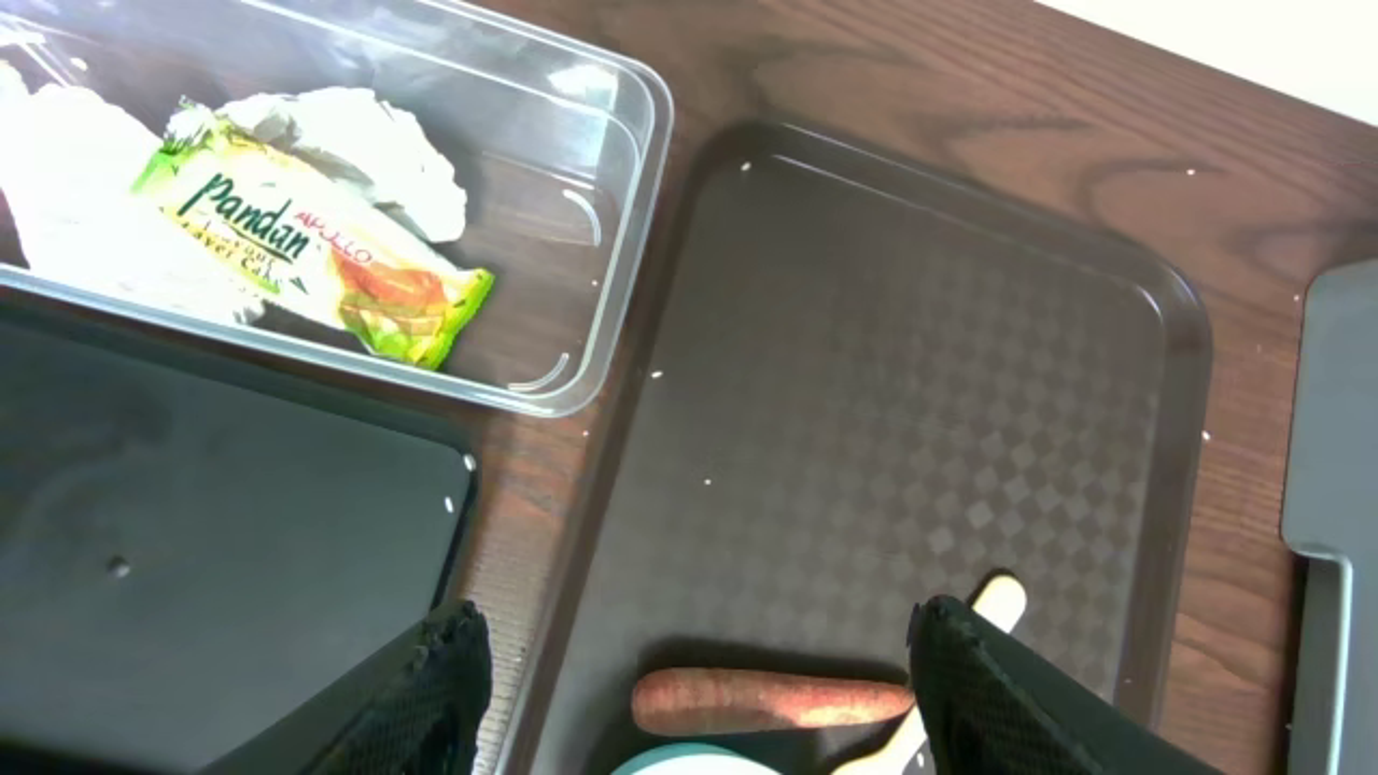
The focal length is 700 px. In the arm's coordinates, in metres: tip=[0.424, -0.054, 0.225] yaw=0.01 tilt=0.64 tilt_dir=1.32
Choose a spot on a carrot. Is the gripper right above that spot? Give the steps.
Carrot: at (692, 700)
Going straight down, the gripper lands at: (593, 539)
Offset right in the picture ≈ 0.043 m
Offset up in the picture ≈ -0.066 m
Picture right, in the arm's axes = (cos(yaw), sin(yaw)) = (cos(0.01), sin(0.01)) = (1.000, 0.010)
Picture up, in the arm's axes = (-sin(yaw), cos(yaw)) = (-0.010, 1.000)
Move = offset right * picture right + offset up * picture up = 0.043 * (1.000, 0.010) + (-0.066) * (-0.010, 1.000) = (0.044, -0.066) m
New position = tip + move = (0.424, -0.054) + (0.044, -0.066) = (0.468, -0.120) m
Length of the move = sqrt(0.044^2 + (-0.066)^2) = 0.079 m
Lined up (within 0.02 m)? 0.079 >= 0.02, so no
